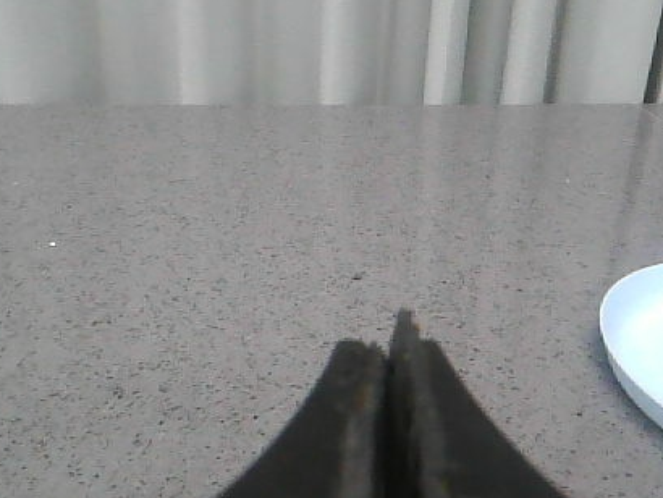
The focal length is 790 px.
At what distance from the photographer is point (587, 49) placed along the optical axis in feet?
2.69

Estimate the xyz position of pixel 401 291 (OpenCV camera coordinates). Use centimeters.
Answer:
(4.1, 2.5, 46.5)

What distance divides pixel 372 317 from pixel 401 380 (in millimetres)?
330

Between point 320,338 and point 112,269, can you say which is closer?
point 320,338

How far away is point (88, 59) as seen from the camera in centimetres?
75.0

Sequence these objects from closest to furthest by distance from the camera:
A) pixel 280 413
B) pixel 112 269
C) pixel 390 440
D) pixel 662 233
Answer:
pixel 390 440, pixel 280 413, pixel 112 269, pixel 662 233

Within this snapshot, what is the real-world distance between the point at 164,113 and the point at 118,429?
43.8 cm

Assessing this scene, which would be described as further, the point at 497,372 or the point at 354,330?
the point at 354,330

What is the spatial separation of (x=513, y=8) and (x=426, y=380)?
745 mm

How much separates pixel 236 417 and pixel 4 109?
0.50 meters

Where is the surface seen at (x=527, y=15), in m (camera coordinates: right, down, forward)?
(0.197, -0.234, 0.777)

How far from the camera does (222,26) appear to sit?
744 millimetres

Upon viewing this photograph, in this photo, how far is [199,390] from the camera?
38.4cm

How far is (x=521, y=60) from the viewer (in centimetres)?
79.9

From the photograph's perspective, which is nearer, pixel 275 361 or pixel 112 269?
pixel 275 361

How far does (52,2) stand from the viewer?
2.359 ft

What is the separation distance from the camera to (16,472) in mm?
337

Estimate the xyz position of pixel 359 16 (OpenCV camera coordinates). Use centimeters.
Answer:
(2.7, -22.3, 75.4)

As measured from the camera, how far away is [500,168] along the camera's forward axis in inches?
25.27

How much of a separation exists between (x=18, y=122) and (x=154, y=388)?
0.42 meters

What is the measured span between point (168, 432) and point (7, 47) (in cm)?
49.6

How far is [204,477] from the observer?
335 mm

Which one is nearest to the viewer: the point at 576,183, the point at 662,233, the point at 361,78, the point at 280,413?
the point at 280,413
